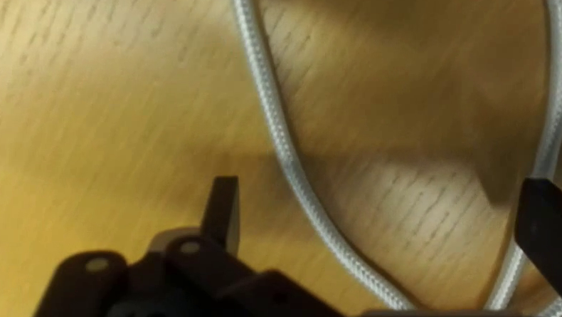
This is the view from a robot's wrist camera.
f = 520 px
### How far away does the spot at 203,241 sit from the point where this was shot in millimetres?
119

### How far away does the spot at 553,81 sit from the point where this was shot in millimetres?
155

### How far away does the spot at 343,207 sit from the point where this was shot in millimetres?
175

